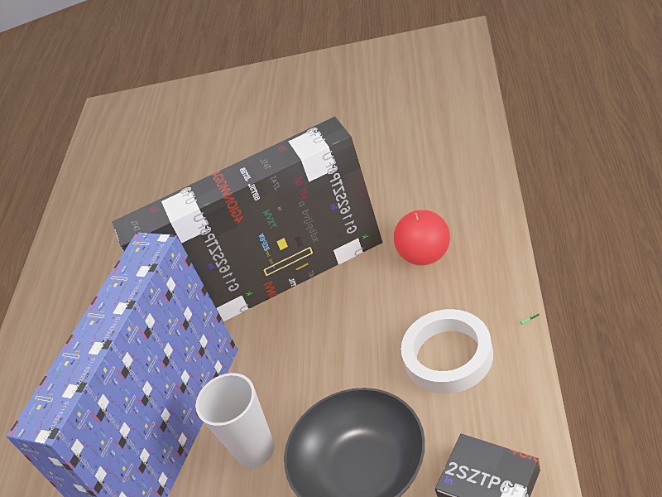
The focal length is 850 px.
> Let's figure out how wide the roll of tape seen at [456, 376] is.
roughly 103 mm
> What width must the gripper clear to close on the cup seen at [242, 430]?
roughly 57 mm
> How far away does the box seen at [268, 218] sit from the point where this was shot?
roughly 1060 mm
> For this image, determine the depth of the bowl seen at [355, 446].
roughly 949 mm
